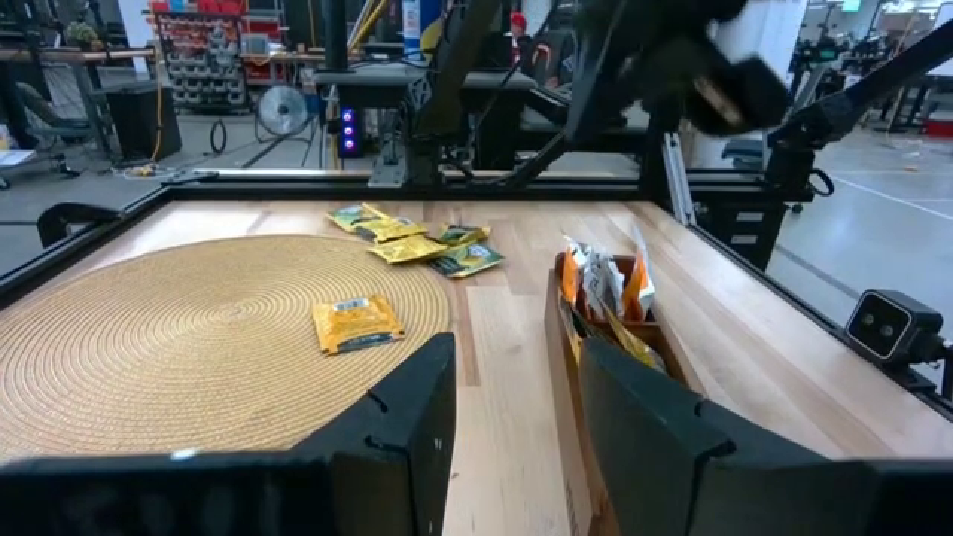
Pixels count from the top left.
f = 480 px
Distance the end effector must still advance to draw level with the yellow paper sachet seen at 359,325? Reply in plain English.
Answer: 20.0cm along the approach axis.
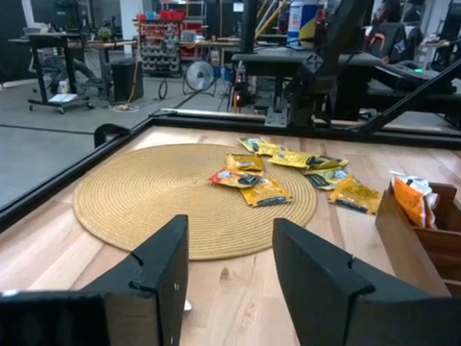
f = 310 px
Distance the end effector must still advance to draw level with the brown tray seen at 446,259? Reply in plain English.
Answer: 16.9cm along the approach axis.
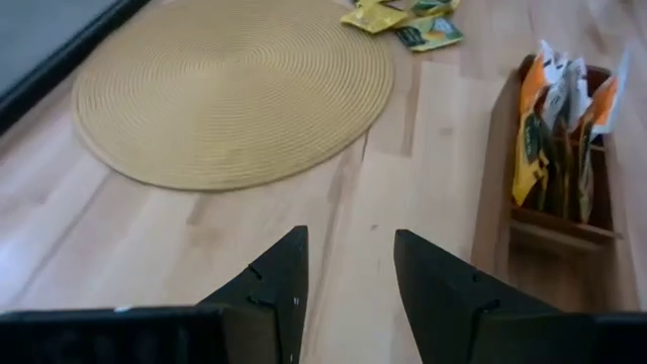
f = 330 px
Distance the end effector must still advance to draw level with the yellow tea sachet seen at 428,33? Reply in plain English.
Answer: 36.0cm along the approach axis.
